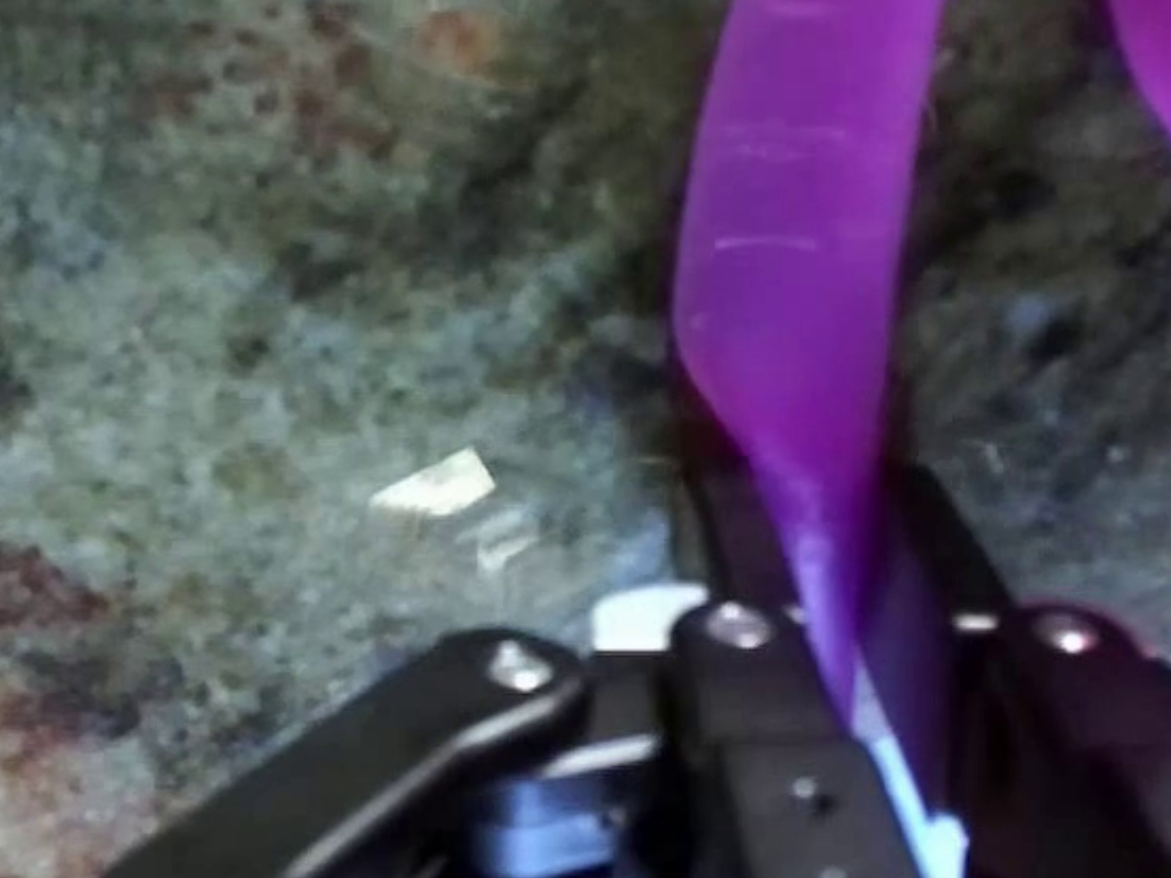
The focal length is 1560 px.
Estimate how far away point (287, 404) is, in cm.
17.1
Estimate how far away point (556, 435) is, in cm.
17.2
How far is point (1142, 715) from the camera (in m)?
0.107
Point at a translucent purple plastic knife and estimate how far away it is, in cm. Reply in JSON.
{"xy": [826, 45], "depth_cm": 14.8}
